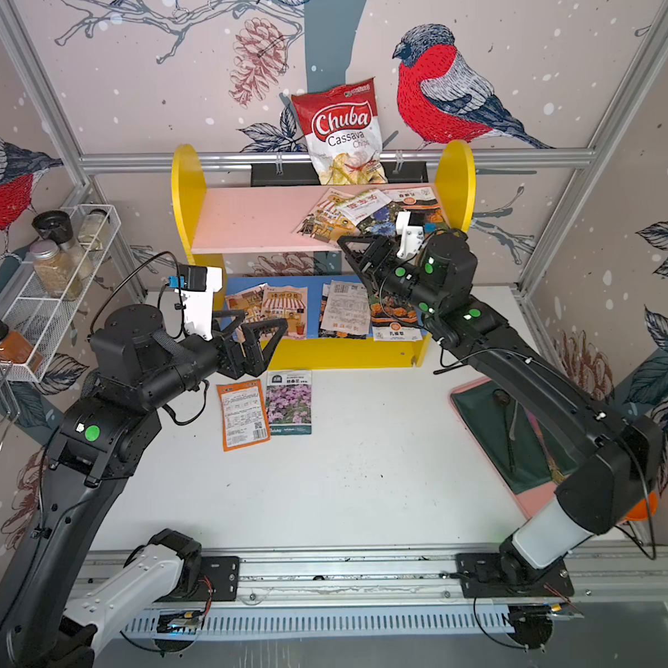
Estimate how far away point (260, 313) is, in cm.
97.4
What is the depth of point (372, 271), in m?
0.620
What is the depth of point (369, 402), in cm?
98.5
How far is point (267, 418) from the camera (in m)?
0.957
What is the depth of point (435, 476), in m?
0.867
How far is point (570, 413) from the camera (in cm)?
46.7
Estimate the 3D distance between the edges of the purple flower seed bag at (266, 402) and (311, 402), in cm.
10.8
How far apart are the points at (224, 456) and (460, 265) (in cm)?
66.0
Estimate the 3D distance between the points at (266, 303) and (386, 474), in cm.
47.9
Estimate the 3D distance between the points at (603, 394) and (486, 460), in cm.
34.3
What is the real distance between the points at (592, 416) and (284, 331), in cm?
37.9
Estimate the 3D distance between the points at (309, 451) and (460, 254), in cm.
57.0
